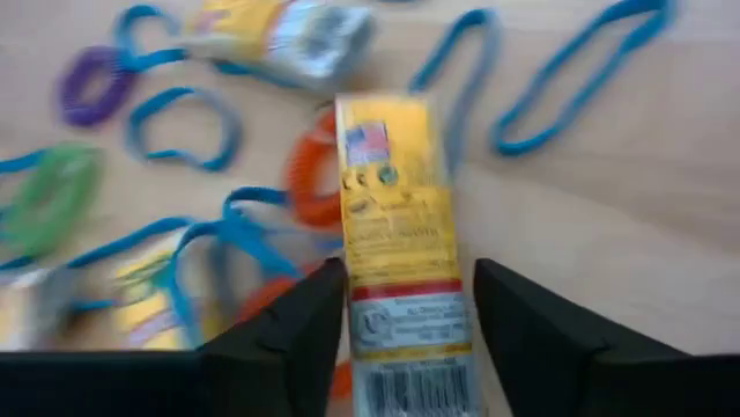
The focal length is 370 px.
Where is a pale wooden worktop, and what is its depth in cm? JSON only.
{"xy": [648, 220], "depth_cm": 11.0}
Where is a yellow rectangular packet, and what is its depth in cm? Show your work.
Location: (399, 249)
Edges: (346, 260), (457, 253)
Span in the image = √((457 − 346)² + (260 − 253)²) = 111 px
Physical span ≈ 3.0 cm
Depth = focal length × physical span ÷ span in the image = 370 × 3.0 ÷ 111 = 10.0 cm
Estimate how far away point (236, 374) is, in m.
0.042
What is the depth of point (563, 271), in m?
0.113
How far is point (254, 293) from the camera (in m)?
0.140
